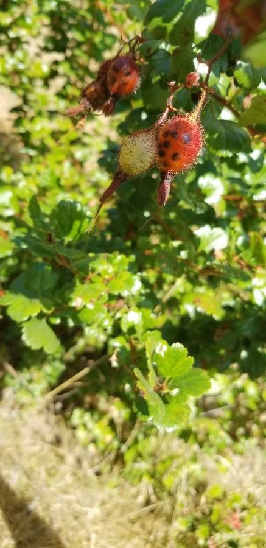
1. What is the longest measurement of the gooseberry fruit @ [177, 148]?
2.5 centimeters.
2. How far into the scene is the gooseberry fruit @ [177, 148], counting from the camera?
18.5 centimeters.
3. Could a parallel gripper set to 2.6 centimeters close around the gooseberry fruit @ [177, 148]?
Yep.
